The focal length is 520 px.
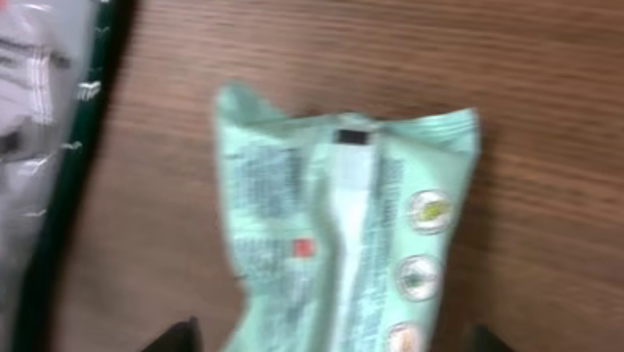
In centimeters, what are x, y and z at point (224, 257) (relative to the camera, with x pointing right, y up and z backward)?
(-3.3, -3.1, -19.6)

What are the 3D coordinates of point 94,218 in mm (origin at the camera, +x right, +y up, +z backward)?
(-90, -17, -217)

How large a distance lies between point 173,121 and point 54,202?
0.06 meters

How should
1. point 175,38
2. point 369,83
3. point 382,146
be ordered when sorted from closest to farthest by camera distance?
point 382,146 → point 369,83 → point 175,38

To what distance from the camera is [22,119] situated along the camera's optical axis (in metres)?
0.21

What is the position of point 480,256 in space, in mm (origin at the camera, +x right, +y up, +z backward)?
(54, -26, -164)

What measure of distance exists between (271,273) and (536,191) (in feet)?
0.28

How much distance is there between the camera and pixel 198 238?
0.20 metres

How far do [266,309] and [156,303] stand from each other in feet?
0.23

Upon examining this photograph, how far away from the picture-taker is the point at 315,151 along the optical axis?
15.1 centimetres

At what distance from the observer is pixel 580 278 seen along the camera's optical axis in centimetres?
15.4

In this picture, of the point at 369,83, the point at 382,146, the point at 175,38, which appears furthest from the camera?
the point at 175,38

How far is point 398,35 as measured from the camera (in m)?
0.17

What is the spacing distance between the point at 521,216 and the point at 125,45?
16.3cm

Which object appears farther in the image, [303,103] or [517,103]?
[303,103]

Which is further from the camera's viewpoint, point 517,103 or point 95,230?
point 95,230

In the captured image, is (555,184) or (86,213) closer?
(555,184)

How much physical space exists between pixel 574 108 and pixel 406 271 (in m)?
0.07

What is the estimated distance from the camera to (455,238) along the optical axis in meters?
0.17

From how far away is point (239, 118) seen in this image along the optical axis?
0.517 feet

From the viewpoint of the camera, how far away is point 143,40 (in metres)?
0.20

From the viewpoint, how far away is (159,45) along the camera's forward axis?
7.98 inches
